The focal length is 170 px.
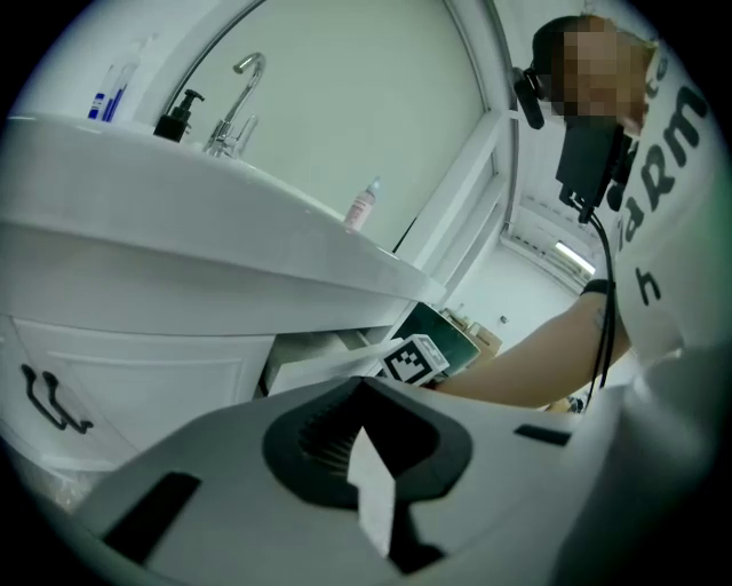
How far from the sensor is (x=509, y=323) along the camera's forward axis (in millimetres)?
3045

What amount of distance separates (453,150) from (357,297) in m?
1.628

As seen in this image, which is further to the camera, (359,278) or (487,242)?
(487,242)

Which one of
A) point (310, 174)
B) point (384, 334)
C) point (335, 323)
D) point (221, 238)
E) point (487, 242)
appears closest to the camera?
point (221, 238)

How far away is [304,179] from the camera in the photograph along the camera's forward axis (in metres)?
0.661

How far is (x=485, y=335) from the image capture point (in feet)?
7.368

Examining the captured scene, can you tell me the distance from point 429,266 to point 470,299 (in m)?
2.250

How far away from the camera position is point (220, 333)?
0.133 meters

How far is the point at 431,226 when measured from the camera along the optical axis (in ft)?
4.144

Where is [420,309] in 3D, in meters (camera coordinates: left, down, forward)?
(-0.287, 0.078, 0.851)

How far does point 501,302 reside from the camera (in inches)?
124.55

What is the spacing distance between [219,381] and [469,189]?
183.3 cm

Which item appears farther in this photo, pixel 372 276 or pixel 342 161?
pixel 342 161

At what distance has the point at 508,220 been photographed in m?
2.621

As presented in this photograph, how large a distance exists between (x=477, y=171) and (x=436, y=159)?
17.83 inches

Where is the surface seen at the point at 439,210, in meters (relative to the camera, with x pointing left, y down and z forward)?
(-0.604, -0.671, 1.230)

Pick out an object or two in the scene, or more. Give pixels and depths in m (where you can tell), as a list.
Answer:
- drawer (321, 364)
- tap (239, 99)
- small pink bottle (363, 206): 0.437 m
- pump bottle (178, 115)

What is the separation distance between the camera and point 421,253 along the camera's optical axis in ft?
4.308
